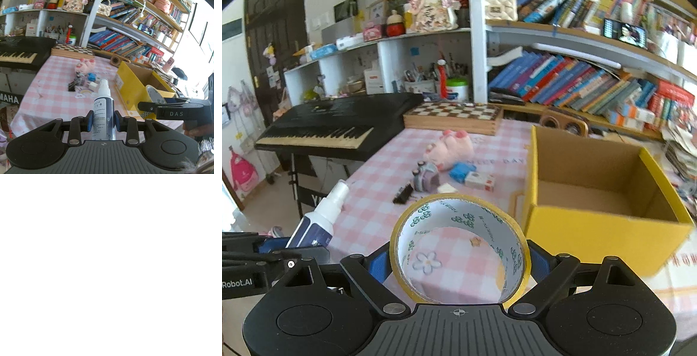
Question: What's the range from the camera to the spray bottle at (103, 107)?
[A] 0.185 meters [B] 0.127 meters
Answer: B

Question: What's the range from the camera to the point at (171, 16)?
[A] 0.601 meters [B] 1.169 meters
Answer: A

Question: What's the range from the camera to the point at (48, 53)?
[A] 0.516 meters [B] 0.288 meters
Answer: A

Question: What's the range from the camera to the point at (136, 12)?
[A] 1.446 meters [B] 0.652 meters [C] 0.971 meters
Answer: B

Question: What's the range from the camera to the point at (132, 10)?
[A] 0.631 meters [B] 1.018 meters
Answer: A

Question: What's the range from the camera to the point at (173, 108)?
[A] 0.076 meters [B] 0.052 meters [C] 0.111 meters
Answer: C

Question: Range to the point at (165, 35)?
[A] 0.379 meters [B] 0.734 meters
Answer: B

